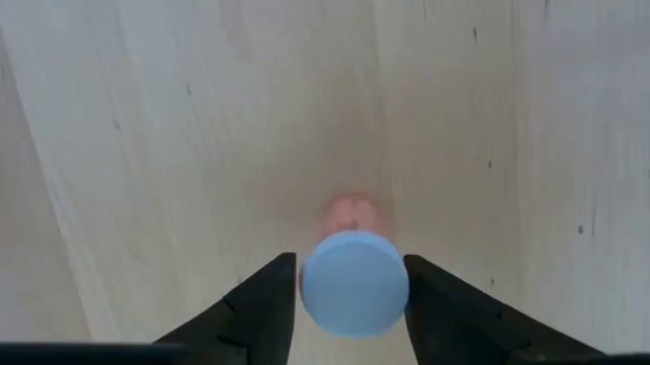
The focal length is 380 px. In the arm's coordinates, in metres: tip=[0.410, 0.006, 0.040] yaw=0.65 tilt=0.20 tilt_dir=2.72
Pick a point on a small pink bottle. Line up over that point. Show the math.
Small pink bottle: at (353, 280)
Going straight down, the gripper lands at: (351, 273)
Offset right in the image ~ 0.001 m
Offset up in the image ~ 0.006 m
Image right, in the arm's axes = (cos(yaw), sin(yaw)) = (cos(0.65), sin(0.65)) = (0.796, 0.605)
Image up, in the arm's axes = (-sin(yaw), cos(yaw)) = (-0.605, 0.796)
Move = offset right * image right + offset up * image up = 0.001 * (0.796, 0.605) + 0.006 * (-0.605, 0.796) = (-0.003, 0.005) m
Goal = tip + move = (0.410, 0.006) + (-0.003, 0.005) = (0.407, 0.011) m
Distance to move = sqrt((-0.003)**2 + 0.005**2) = 0.006 m
Lined up to begin with (within 0.02 m)? 0.006 < 0.02, so yes
